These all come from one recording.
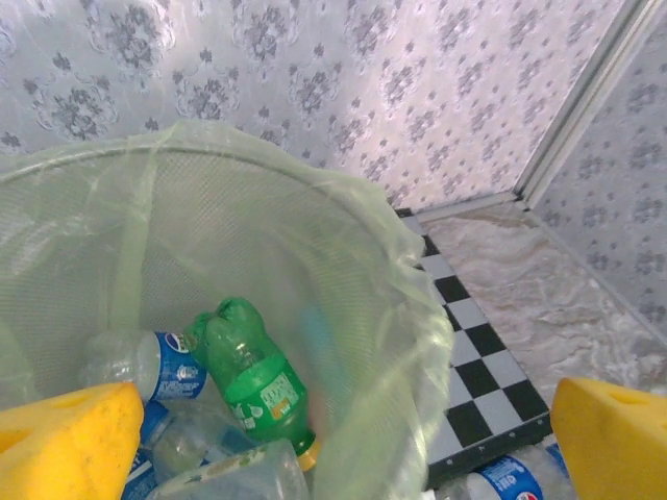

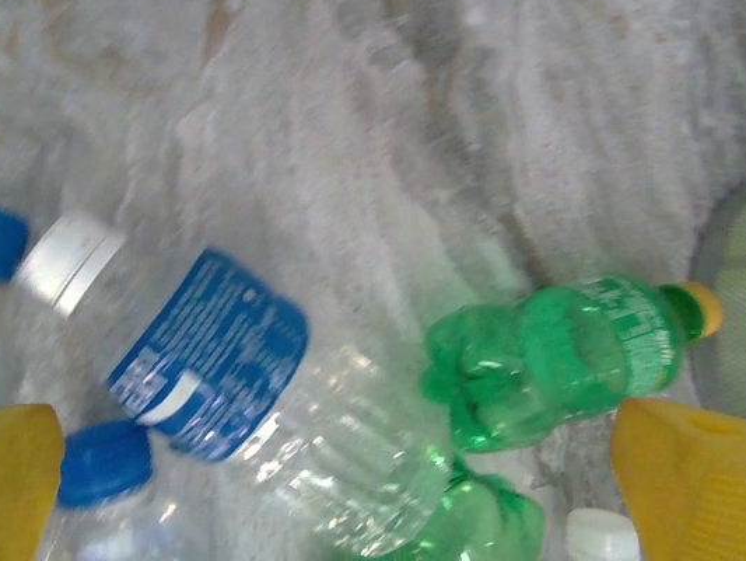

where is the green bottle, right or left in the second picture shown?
right
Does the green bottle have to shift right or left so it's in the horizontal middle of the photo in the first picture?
right
